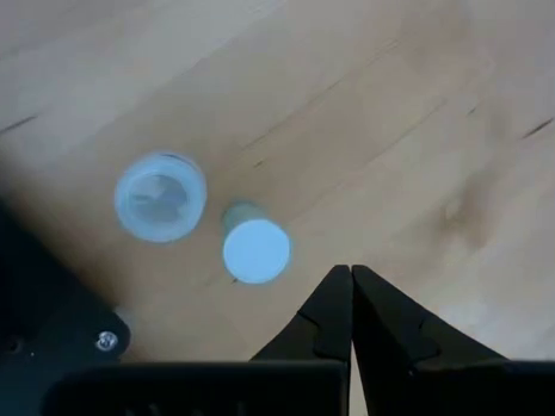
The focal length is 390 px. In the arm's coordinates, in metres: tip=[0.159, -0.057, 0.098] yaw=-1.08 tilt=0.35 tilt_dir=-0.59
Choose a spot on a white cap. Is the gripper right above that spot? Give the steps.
White cap: at (256, 243)
Going straight down, the gripper lands at: (296, 243)
Offset right in the image ≈ -0.017 m
Offset up in the image ≈ 0.001 m
Image right, in the arm's axes = (cos(yaw), sin(yaw)) = (cos(-1.08), sin(-1.08)) = (0.471, -0.882)
Image up, in the arm's axes = (-sin(yaw), cos(yaw)) = (0.882, 0.471)
Move = offset right × image right + offset up × image up = -0.017 × (0.471, -0.882) + 0.001 × (0.882, 0.471) = (-0.007, 0.015) m
Target = tip + move = (0.159, -0.057) + (-0.007, 0.015) = (0.152, -0.042) m
Distance to move = √((-0.007)² + 0.015²) = 0.017 m
Lined up (within 0.02 m)? 0.017 < 0.02, so yes
